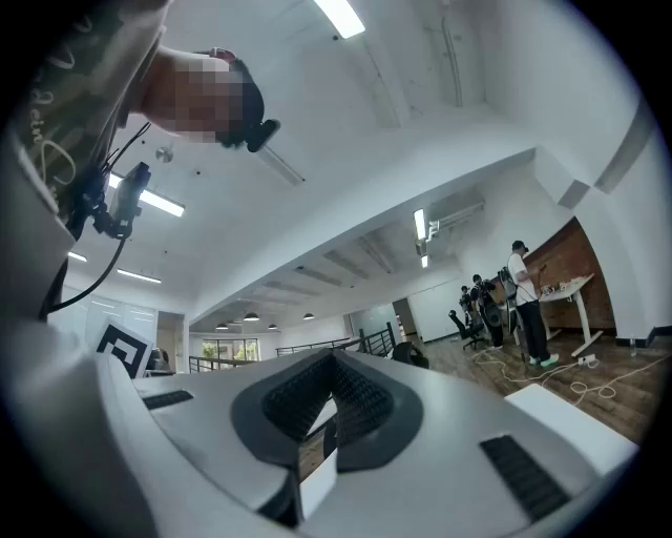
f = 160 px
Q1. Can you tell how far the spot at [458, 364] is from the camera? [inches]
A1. 85.9

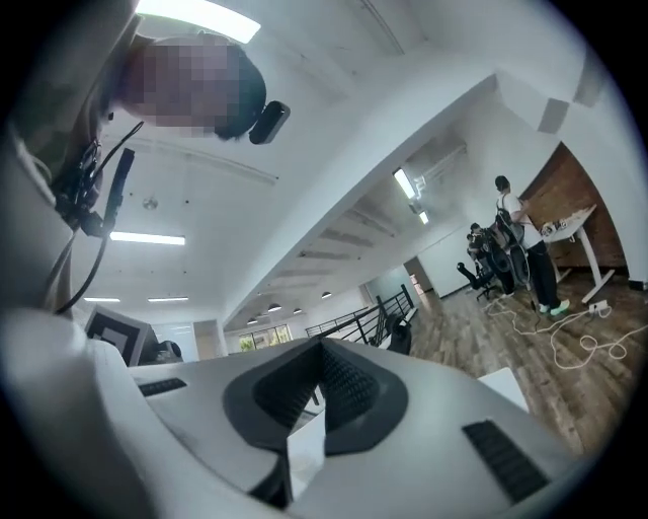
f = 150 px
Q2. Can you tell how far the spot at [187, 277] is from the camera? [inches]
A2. 137.3

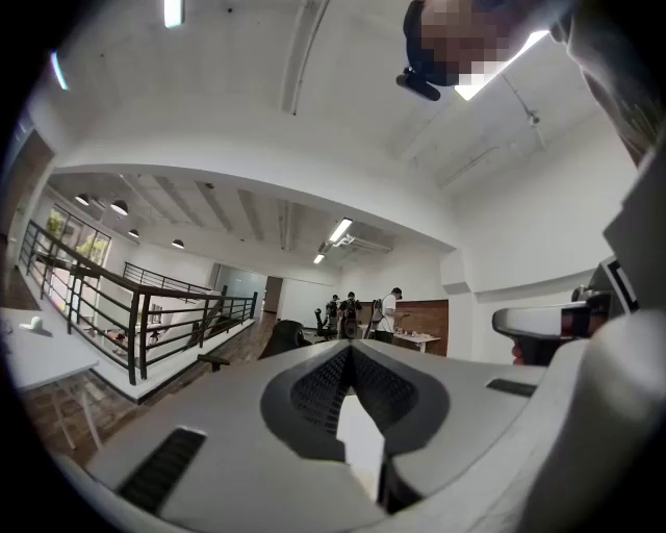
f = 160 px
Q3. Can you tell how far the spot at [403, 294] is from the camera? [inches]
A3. 120.1

